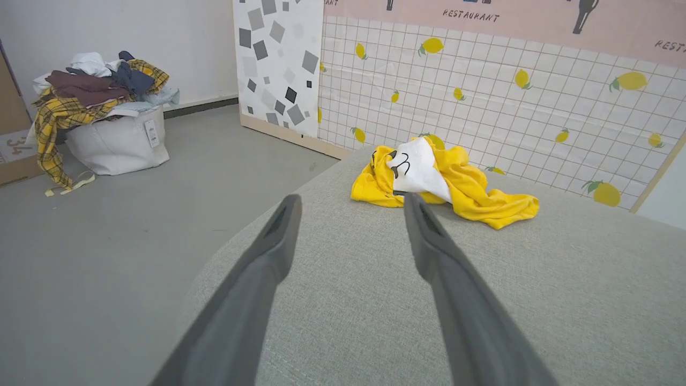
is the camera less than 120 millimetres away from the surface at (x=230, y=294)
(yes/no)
Yes.

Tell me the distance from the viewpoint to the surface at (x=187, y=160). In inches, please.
Somewhere near 46.2 inches.

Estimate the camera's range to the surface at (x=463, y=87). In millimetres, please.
913 millimetres.

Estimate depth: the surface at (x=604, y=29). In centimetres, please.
The camera is 68.3 centimetres from the surface at (x=604, y=29).

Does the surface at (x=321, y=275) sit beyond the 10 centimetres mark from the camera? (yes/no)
Yes.

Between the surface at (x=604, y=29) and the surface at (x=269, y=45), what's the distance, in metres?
I'd say 1.220 metres.

